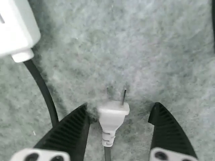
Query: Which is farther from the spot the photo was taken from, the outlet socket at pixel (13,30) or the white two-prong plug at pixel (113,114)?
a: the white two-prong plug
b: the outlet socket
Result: a
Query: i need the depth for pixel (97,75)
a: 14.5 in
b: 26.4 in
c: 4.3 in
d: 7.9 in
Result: c
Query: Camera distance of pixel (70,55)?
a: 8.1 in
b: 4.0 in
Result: b
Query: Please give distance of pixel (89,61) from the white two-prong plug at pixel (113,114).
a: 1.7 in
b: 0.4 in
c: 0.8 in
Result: a
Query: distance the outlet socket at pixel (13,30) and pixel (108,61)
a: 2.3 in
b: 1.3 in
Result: a
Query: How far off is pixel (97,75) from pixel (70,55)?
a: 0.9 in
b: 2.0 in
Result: a
